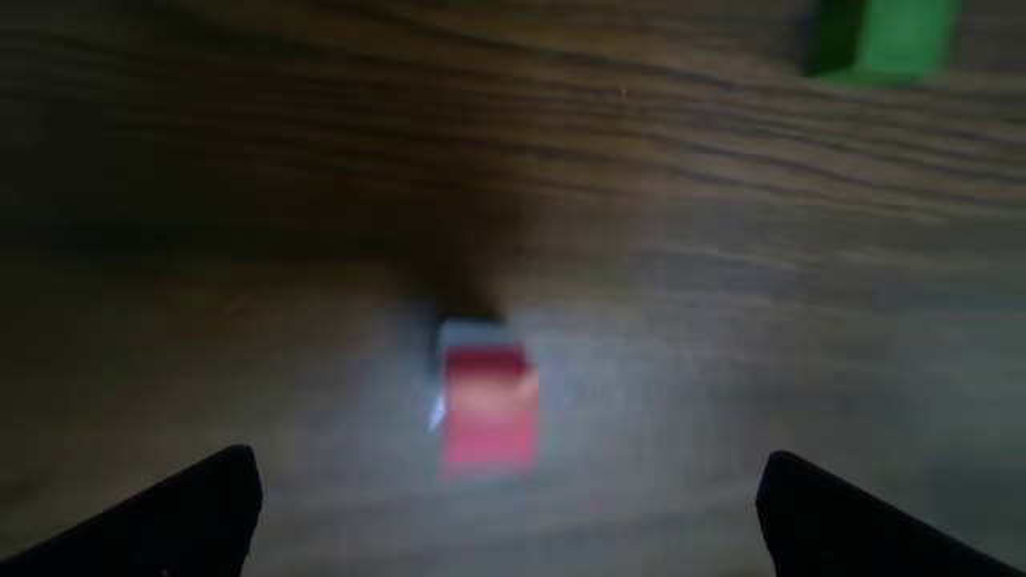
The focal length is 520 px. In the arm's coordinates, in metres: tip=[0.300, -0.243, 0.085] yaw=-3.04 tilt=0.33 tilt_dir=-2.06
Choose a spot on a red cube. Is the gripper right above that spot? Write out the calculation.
Red cube: pixel (486, 412)
Spot straight below the gripper: (480, 386)
Offset right in the picture ~ 0.001 m
Offset up in the picture ~ -0.008 m
Picture right, in the arm's axes = (cos(yaw), sin(yaw)) = (cos(-3.04), sin(-3.04)) = (-0.995, -0.101)
Picture up, in the arm's axes = (-sin(yaw), cos(yaw)) = (0.101, -0.995)
Move = offset right * picture right + offset up * picture up = 0.001 * (-0.995, -0.101) + (-0.008) * (0.101, -0.995) = (-0.002, 0.008) m
New position = tip + move = (0.300, -0.243) + (-0.002, 0.008) = (0.298, -0.235) m
Length of the move = sqrt((-0.002)**2 + 0.008**2) = 0.008 m
Lined up (within 0.02 m)? 0.008 < 0.02, so yes
